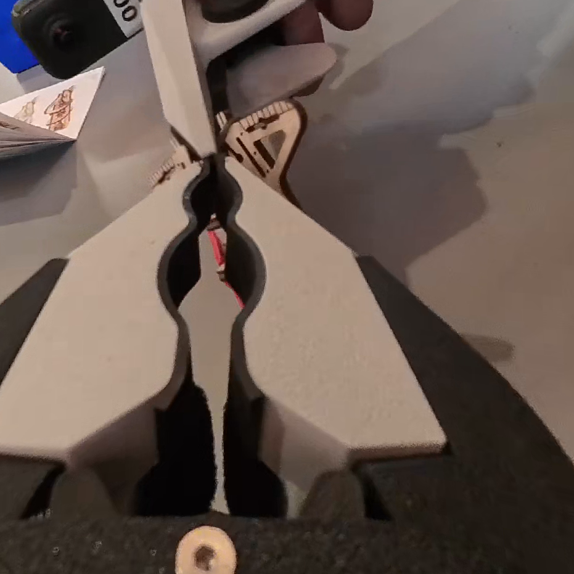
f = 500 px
**Quick one: depth of the surface at (155, 301)?
(A) 8.6 inches
(B) 5.4 inches
(C) 3.4 inches**
C

**distance from camera to the surface at (500, 102)?
(A) 13.3 inches
(B) 9.4 inches**
B

**What's the camera's distance to the surface at (516, 425)?
(A) 2.1 inches
(B) 3.0 inches
(C) 4.2 inches**
B

**What depth does the camera see the surface at (401, 564) at?
(A) 2.2 inches
(B) 3.4 inches**
A

**Does the surface at (352, 387) appear closer to the camera than the surface at (533, 50) in this picture?
(A) No
(B) Yes**
B

**Distance of the surface at (314, 363) from the lens?
(A) 4.9 inches
(B) 2.0 inches
(C) 3.1 inches**
C

